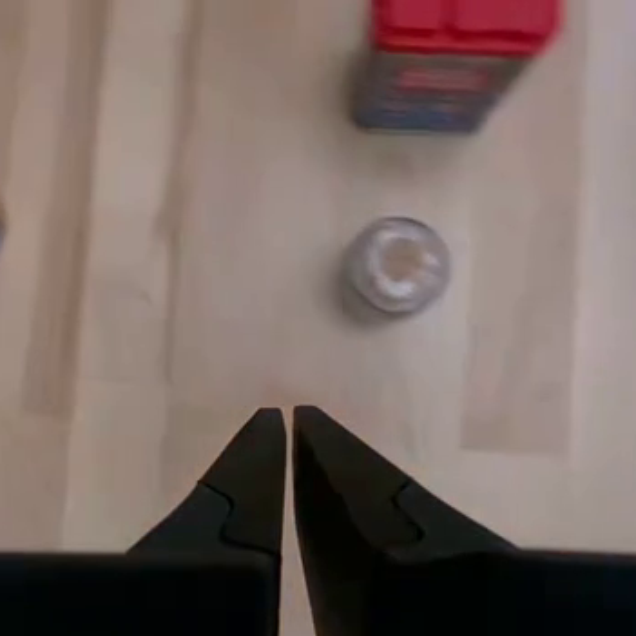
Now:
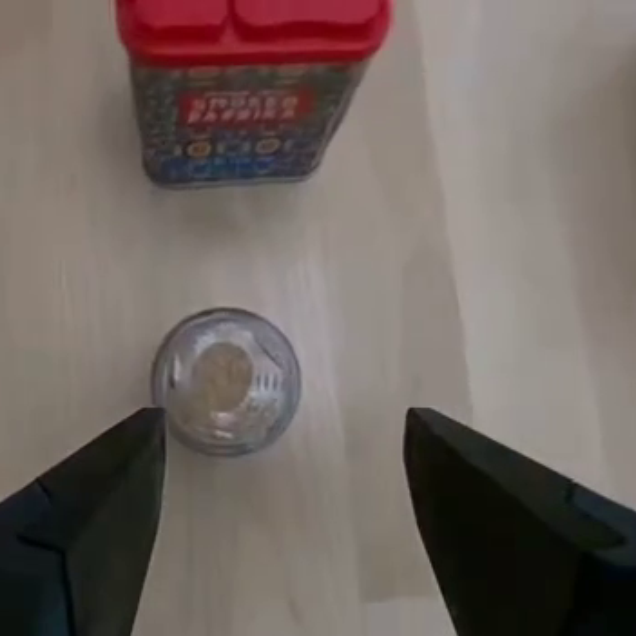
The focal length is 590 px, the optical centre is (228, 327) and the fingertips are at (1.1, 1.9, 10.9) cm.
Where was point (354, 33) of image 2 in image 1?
[531, 39]
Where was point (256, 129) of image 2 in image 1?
[442, 96]
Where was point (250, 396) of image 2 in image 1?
[418, 276]
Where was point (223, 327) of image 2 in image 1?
[405, 230]
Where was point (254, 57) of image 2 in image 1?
[457, 50]
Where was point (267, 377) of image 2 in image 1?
[430, 267]
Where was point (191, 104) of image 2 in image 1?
[401, 74]
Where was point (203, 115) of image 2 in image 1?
[408, 82]
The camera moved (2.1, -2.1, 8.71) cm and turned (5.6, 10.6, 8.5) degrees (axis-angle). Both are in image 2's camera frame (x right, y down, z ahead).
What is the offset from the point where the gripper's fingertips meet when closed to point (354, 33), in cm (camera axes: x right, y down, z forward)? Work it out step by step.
Same point in image 1: (531, 39)
Lens distortion: small
Corrected for the turn = (531, 39) rotated by (-5.6, -10.6, -8.5) degrees = (359, 94)
Parallax in y = 94 - 33 = 61 px
Pixels from centre = 94 - 327 = -233 px
Depth = (focal length * move down - pixels from centre * move ahead) / parallax = (590 * (-2.1) - (-233) * 8.71) / 61 = (-1239 - (-2029.43)) / 61 = 790.43 / 61 = 13.0 cm
Right of the camera = (x - centre x) * depth / focal length = (354 - 228) * 13.0 / 590 = 2.8 cm
Down from the camera = (y - centre y) * depth / focal length = (33 - 327) * 13.0 / 590 = -6.5 cm
From the fingertips = (right, down, depth) - fingertips = (2.8, -6.5, 13.0) - (1.1, 1.9, 10.9) = (1.7, -8.4, 2.1) cm
Is that point where the fingertips would close? no
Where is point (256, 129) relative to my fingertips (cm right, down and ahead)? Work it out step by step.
Same point in image 1: (442, 96)
Lens distortion: small, but the parallax is too slight for a reliable depth
Estimated depth ≈ 17.5 cm
Right of the camera = (x - centre x) * depth / focal length = (256 - 228) * 17.5 / 590 = 0.8 cm
Down from the camera = (y - centre y) * depth / focal length = (129 - 327) * 17.5 / 590 = -5.9 cm
From the fingertips = (right, down, depth) - fingertips = (0.8, -5.9, 17.5) - (1.1, 1.9, 10.9) = (-0.3, -7.8, 6.6) cm
Is that point where the fingertips would close? no
